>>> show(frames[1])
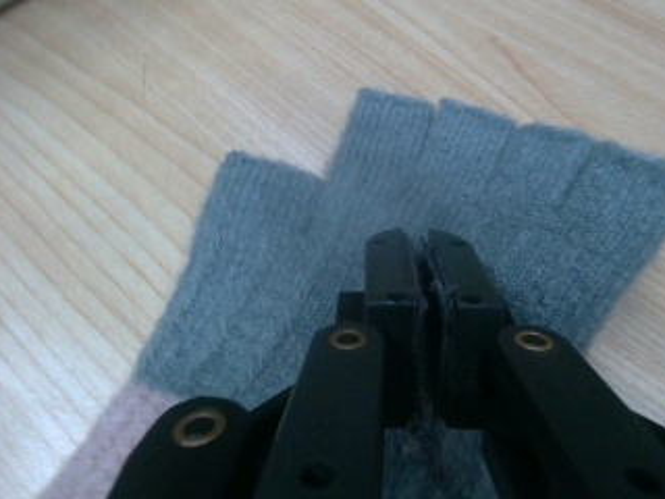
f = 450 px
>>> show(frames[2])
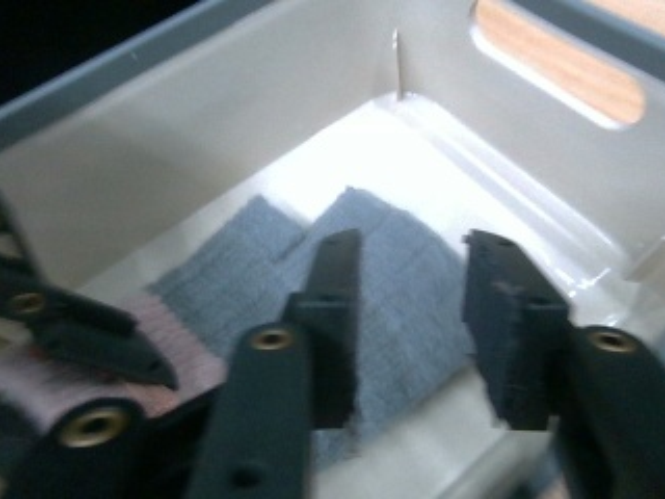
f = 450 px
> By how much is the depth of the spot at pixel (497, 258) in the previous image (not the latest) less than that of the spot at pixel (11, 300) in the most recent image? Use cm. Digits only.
2.2
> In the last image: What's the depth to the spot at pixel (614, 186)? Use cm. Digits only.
17.4
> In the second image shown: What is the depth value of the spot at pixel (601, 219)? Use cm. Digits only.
19.0
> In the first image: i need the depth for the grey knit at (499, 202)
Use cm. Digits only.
9.7
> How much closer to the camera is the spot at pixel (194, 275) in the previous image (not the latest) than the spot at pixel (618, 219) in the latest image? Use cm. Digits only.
7.8
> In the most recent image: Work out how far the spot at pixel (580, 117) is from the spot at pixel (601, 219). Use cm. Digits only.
4.8
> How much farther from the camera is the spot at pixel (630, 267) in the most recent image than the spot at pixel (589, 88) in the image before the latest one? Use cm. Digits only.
4.0
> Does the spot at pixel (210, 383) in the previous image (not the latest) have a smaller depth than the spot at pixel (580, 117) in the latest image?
Yep
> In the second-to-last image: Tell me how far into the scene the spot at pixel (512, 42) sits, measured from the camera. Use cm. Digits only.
15.3
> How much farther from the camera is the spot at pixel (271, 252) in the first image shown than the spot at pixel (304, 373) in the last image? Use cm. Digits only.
3.3
